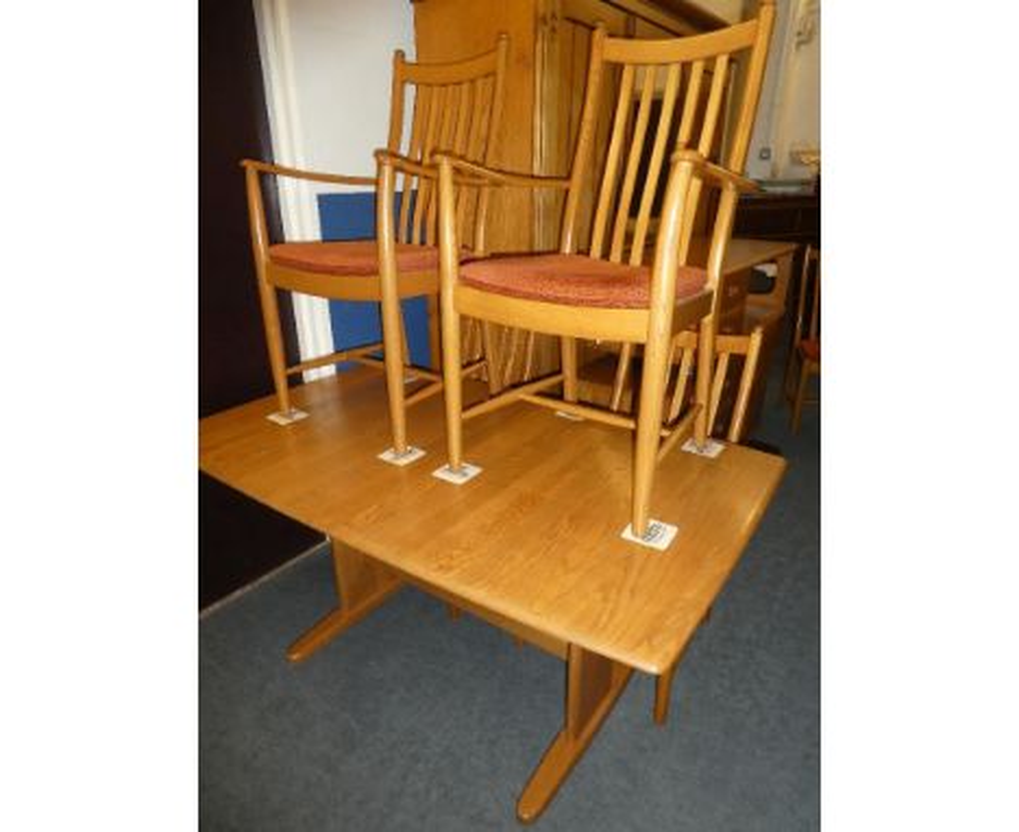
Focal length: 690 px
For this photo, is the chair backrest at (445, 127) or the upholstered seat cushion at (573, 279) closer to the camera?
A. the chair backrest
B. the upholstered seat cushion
B.
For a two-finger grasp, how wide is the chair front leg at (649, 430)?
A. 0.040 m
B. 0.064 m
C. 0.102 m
A.
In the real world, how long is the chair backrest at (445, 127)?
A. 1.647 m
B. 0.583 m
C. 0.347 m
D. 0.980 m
B.
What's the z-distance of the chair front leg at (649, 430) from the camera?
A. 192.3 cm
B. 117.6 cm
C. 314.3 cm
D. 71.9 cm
B.
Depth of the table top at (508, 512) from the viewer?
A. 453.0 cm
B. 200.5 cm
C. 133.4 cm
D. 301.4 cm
C.
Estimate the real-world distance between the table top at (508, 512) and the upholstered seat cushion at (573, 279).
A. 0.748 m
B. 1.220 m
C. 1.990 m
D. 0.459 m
D.
